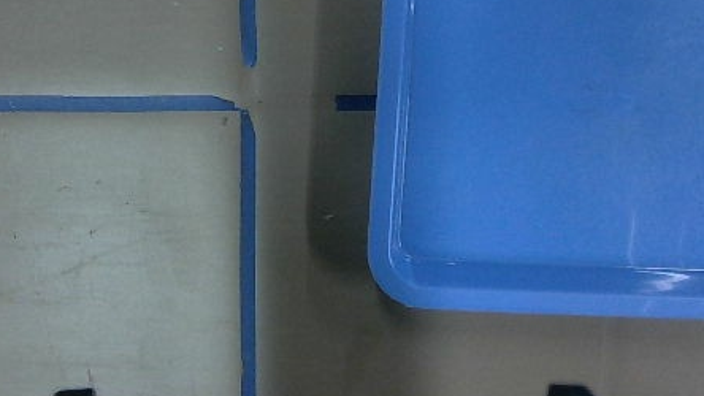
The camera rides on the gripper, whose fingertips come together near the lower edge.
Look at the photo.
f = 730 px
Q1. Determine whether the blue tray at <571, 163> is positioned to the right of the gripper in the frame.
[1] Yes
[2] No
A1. 1

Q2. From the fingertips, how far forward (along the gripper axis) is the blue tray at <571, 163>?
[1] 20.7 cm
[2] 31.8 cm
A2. 2

